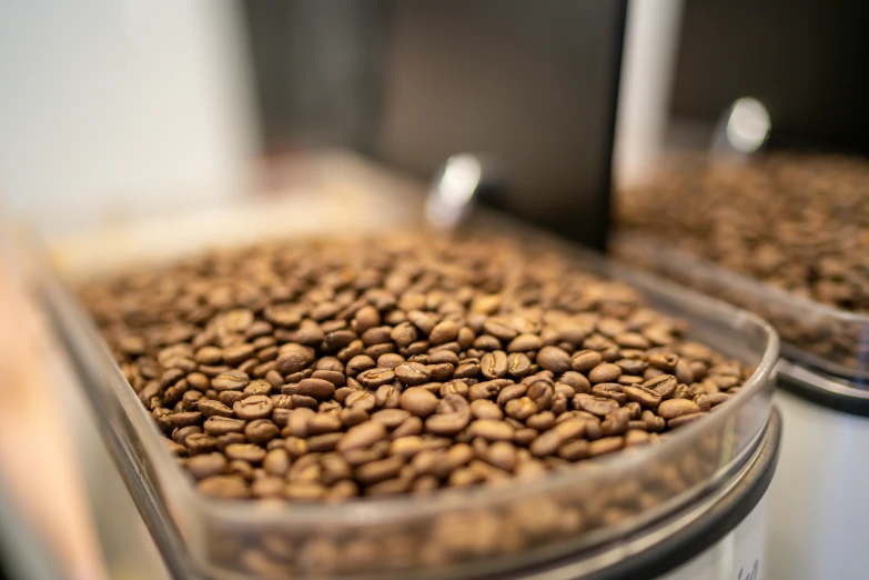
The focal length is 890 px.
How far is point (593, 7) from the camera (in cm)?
38.1
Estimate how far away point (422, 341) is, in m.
0.30
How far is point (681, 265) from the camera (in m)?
0.39
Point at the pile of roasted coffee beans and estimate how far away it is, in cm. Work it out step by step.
Pixel: (397, 366)
Edges: (114, 355), (747, 371)
Size in the image = √((747 - 114)² + (371 - 355)²) = 633 px
Real size ≈ 20.9 cm
Depth = focal length · real size / size in the image = 890 · 20.9 / 633 = 29.4 cm
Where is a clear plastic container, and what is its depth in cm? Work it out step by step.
Pixel: (403, 522)
Edges: (87, 389), (736, 472)
Size in the image = √((736 - 87)² + (472 - 389)²) = 654 px
Real size ≈ 17.3 cm
Depth = focal length · real size / size in the image = 890 · 17.3 / 654 = 23.5 cm
